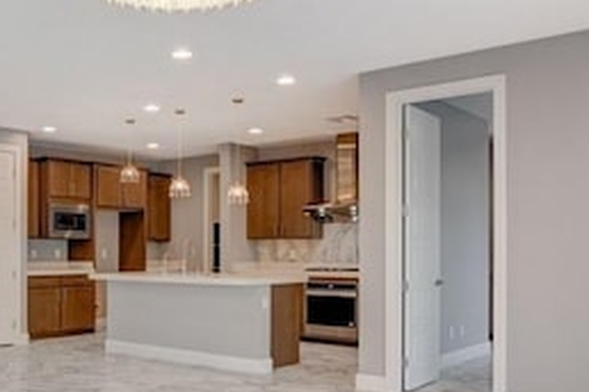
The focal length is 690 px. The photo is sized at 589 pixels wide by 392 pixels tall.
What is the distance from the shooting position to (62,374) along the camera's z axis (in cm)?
614

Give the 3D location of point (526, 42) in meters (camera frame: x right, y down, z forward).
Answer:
(1.59, -1.08, 5.47)

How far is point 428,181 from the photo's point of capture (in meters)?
6.35

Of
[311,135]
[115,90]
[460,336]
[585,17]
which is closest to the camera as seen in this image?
[585,17]

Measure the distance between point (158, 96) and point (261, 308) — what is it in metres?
2.31

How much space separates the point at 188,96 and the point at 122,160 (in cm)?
447

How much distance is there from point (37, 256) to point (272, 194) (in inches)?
139

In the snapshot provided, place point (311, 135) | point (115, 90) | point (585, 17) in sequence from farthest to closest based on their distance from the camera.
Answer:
point (311, 135) > point (115, 90) > point (585, 17)

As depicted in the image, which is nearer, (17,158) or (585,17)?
(585,17)

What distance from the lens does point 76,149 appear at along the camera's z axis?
10.1m

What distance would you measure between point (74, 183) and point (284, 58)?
16.4 feet

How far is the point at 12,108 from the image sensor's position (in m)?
7.03

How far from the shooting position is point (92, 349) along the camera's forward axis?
25.5ft

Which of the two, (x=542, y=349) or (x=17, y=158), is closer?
(x=542, y=349)

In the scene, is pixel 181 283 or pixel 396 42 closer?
pixel 396 42

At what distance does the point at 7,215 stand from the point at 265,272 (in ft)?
12.5

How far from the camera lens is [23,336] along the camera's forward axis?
26.6 ft

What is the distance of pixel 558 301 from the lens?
5.25 meters

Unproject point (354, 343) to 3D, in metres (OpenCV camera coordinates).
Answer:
(0.70, 1.85, 8.81)

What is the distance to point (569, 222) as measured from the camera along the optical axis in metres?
5.26

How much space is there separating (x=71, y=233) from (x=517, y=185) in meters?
6.27

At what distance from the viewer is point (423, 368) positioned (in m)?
6.21

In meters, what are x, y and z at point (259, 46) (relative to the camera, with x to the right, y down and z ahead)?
(-0.30, -1.10, 5.27)
